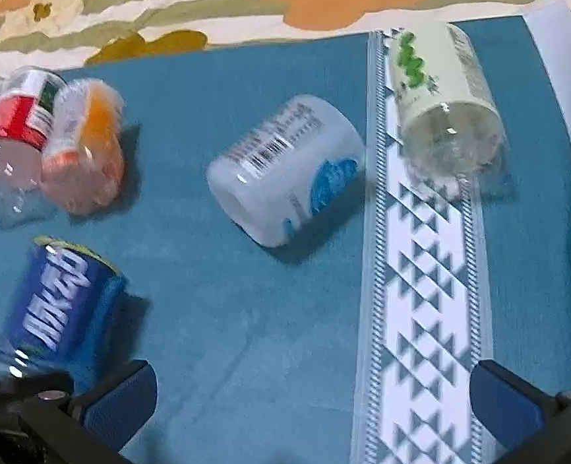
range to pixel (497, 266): 26 cm.
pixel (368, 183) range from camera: 30 cm.
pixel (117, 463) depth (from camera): 7 cm.
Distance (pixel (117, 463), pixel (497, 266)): 24 cm.
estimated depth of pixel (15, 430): 8 cm.
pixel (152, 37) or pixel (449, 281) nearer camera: Pixel (449, 281).
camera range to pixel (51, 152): 29 cm.
